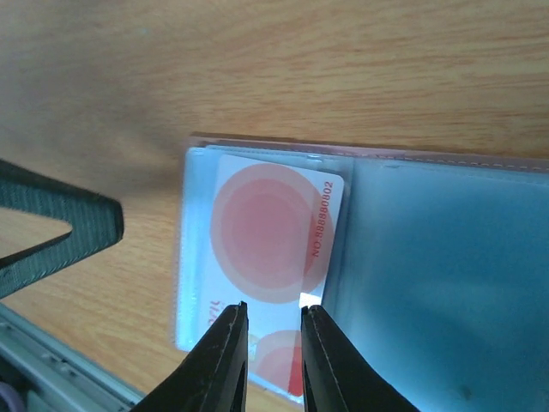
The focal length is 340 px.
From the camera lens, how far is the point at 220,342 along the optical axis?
71 mm

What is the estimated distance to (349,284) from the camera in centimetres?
11.7

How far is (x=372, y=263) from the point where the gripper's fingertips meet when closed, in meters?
0.039

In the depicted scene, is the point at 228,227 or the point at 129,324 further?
the point at 129,324

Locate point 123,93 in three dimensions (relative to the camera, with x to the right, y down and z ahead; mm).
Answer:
(-84, -62, 190)

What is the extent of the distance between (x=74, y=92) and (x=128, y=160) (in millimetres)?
72

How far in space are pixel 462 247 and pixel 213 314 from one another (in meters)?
0.102

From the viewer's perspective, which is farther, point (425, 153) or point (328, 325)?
point (425, 153)

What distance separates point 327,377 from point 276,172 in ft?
0.256

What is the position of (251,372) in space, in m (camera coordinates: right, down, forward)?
(-0.008, 0.070, 0.139)

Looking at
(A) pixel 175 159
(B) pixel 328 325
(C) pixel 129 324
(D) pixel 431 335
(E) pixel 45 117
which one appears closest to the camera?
(B) pixel 328 325

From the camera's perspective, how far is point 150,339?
0.185 m

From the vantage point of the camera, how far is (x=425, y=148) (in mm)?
109

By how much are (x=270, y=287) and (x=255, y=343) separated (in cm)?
2.5

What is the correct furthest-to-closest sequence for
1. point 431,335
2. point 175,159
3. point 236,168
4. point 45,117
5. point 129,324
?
point 45,117
point 129,324
point 175,159
point 236,168
point 431,335

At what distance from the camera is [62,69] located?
0.223 m

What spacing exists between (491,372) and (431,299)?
0.024 m

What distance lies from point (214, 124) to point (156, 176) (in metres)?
0.047

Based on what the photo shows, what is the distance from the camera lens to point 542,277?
8.8cm

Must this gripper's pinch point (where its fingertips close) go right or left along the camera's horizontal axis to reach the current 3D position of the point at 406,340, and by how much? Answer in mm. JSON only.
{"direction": "right", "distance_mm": 42}

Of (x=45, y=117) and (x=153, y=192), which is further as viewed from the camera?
(x=45, y=117)

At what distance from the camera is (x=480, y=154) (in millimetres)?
101

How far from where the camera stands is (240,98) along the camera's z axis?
14.7 cm

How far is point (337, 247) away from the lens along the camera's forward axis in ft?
0.388

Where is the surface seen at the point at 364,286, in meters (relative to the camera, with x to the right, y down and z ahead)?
(0.031, 0.028, 0.114)

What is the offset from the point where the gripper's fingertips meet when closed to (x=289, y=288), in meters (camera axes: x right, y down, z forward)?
(0.006, -0.002, 0.032)

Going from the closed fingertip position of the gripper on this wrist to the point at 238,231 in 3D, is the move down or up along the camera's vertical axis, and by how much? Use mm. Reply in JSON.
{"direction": "up", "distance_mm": 22}
